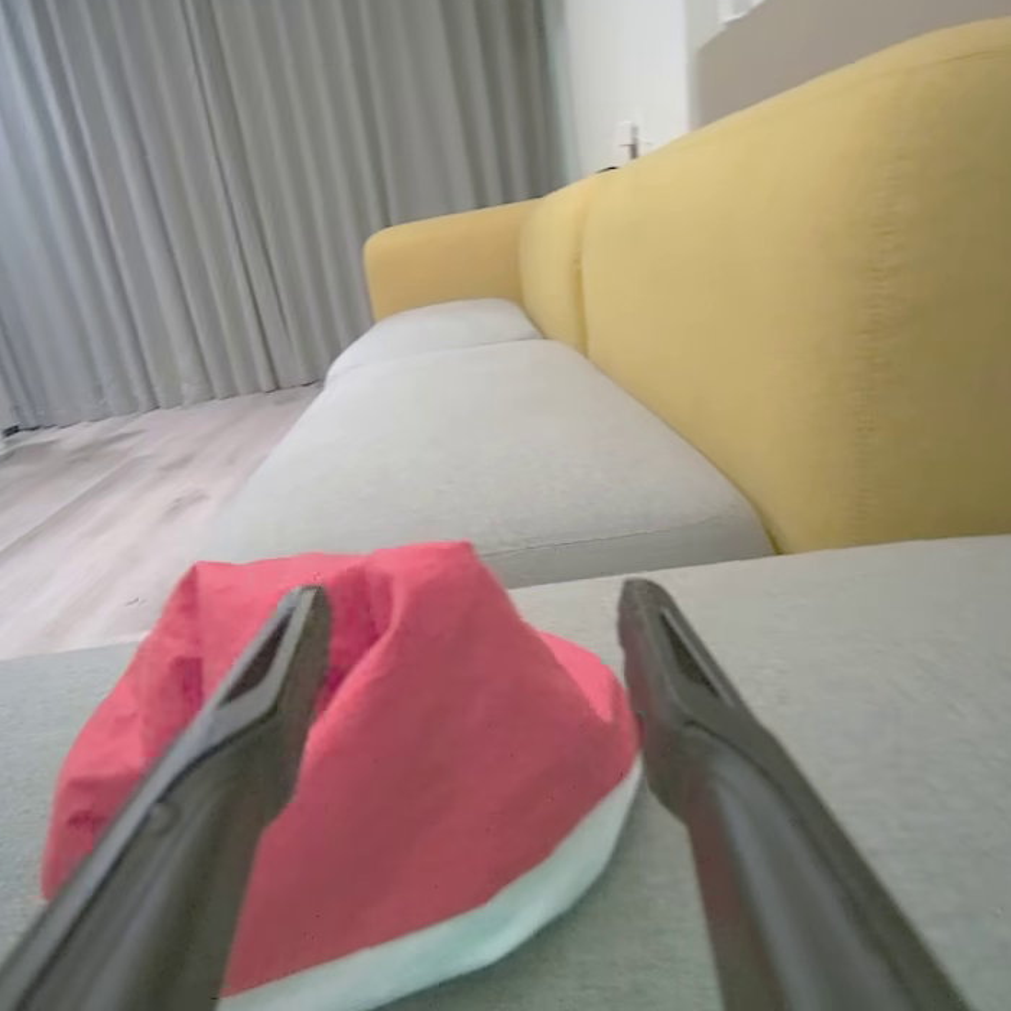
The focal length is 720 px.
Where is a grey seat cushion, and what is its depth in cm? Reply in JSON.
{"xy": [478, 445], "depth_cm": 77.7}
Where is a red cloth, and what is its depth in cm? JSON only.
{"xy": [471, 738], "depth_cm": 19.6}
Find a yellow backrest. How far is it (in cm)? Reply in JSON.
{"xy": [914, 269], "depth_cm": 48.2}
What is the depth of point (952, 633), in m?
0.33
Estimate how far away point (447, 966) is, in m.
0.20
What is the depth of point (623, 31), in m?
1.98
